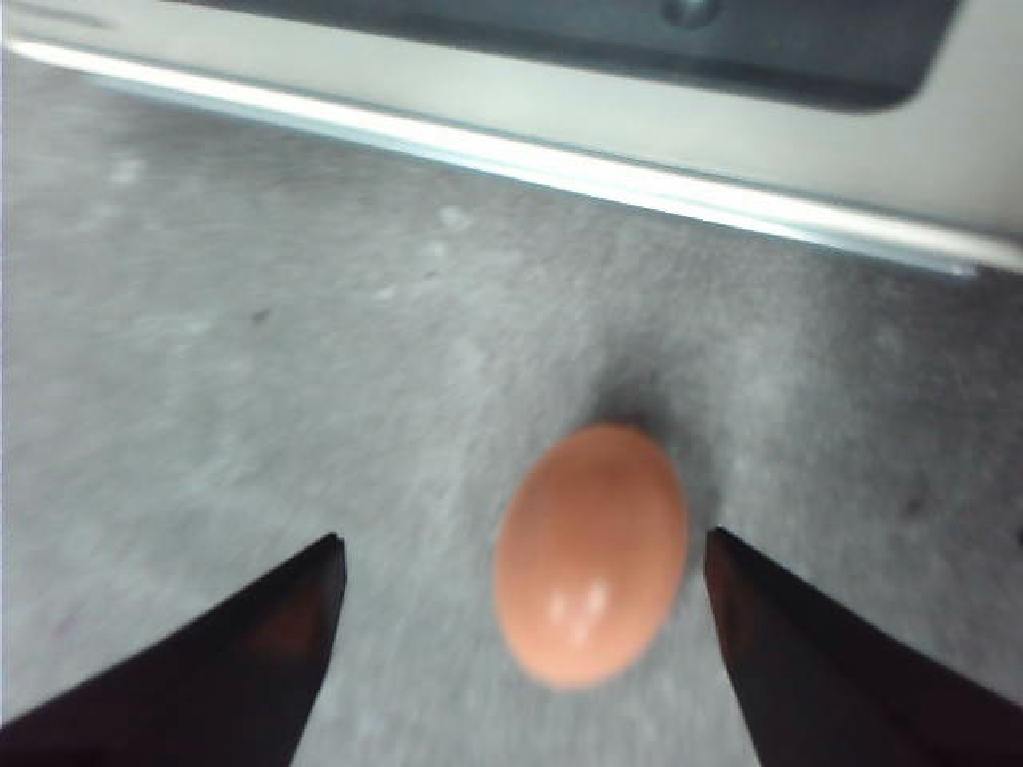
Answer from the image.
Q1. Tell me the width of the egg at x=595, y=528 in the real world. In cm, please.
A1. 4.2 cm.

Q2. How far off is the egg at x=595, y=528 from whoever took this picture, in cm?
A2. 15.6 cm.

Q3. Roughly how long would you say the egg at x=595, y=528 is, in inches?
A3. 2.4 in.

